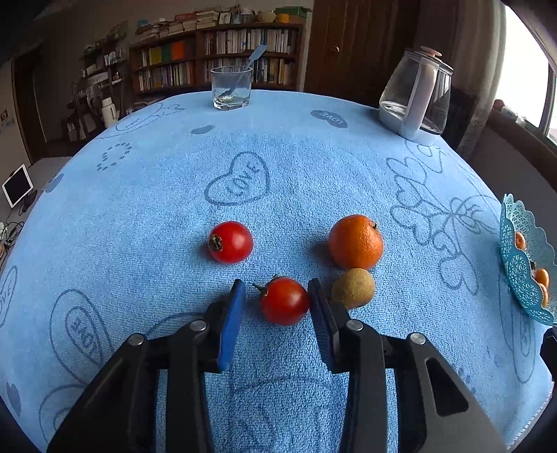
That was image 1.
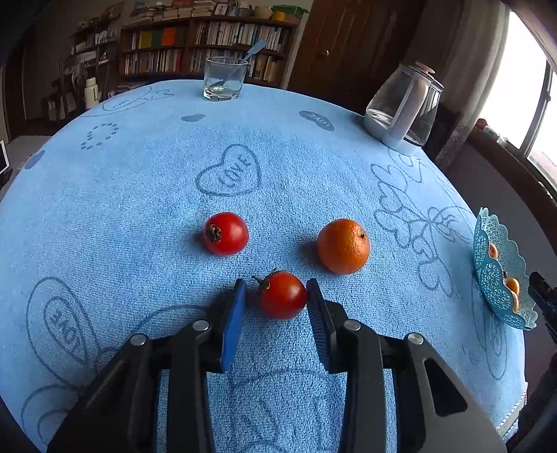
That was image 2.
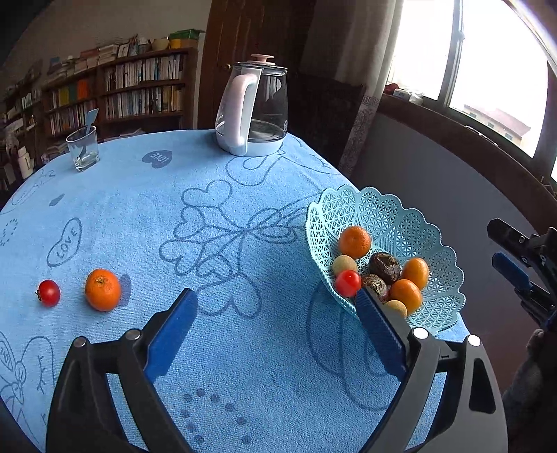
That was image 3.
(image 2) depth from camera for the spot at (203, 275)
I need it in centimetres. 12.3
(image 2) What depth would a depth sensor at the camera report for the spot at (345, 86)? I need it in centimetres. 142.3
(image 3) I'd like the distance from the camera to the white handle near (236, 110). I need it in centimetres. 29.3
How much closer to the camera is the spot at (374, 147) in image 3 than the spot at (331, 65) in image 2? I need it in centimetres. 36.3
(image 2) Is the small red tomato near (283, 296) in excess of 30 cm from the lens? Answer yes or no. No
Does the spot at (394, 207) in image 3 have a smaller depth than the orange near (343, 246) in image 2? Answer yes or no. No
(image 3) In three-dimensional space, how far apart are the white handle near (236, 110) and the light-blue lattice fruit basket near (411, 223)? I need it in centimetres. 31.4
